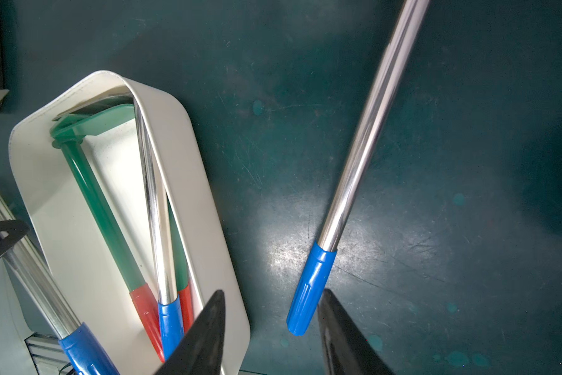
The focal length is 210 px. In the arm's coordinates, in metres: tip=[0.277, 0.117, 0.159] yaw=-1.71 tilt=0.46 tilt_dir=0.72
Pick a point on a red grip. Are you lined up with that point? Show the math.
Red grip: pixel (142, 296)
Going straight down, the gripper lands at: (314, 211)
Gap right in the image: about -0.245 m
Gap up in the image: about -0.141 m
Image right, in the arm's axes = (cos(yaw), sin(yaw)) = (cos(-1.71), sin(-1.71)) = (-0.139, -0.990)
Image up, in the arm's axes = (-sin(yaw), cos(yaw)) = (0.990, -0.139)
Move = gap right * image right + gap up * image up = -0.245 * (-0.139, -0.990) + (-0.141) * (0.990, -0.139) = (-0.106, 0.262) m
Goal = tip + move = (0.277, 0.117) + (-0.106, 0.262) = (0.171, 0.379) m
Distance to move = sqrt((-0.106)^2 + 0.262^2) = 0.283 m
Lined up (within 0.02 m)? 0.283 >= 0.02, so no
